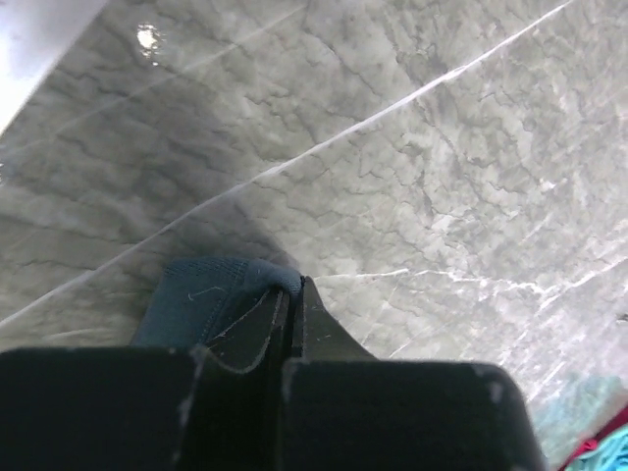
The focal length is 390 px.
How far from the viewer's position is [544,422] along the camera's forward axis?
1.536 feet

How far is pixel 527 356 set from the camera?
332 mm

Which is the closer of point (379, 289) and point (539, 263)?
point (379, 289)

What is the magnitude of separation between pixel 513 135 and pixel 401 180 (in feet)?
0.217

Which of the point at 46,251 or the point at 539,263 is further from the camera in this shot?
the point at 539,263

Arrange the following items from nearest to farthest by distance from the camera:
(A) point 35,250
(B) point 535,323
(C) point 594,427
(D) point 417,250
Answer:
(A) point 35,250 → (D) point 417,250 → (B) point 535,323 → (C) point 594,427

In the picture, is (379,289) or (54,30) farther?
(379,289)

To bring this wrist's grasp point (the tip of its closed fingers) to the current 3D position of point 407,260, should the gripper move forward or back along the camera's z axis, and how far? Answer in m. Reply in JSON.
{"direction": "forward", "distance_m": 0.040}

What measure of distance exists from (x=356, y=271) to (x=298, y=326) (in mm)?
84

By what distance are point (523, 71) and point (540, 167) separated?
61 millimetres

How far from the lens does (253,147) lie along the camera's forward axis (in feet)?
0.409

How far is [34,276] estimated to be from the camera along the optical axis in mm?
112

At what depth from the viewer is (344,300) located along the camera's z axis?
18.2 centimetres

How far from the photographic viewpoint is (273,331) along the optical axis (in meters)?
0.090

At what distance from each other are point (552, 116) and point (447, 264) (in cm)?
9.0

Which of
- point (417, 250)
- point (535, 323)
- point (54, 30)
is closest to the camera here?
point (54, 30)

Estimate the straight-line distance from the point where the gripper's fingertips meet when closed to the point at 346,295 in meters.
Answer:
0.040

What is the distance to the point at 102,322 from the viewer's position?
12.9cm

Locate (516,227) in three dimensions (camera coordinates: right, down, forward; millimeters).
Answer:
(119, -6, 222)

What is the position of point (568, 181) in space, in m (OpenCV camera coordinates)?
(0.151, -0.034, 0.224)

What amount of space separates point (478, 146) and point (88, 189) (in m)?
0.156

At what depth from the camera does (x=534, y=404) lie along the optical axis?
16.26 inches

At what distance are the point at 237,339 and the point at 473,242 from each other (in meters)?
0.163

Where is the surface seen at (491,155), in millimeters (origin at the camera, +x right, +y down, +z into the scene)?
(85, -39, 181)

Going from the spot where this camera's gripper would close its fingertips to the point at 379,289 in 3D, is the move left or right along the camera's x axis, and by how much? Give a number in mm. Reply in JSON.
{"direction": "right", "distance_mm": 39}

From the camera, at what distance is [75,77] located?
0.309 feet

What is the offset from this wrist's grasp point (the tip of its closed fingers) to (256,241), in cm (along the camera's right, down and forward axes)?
(-1.5, -1.6, -0.6)
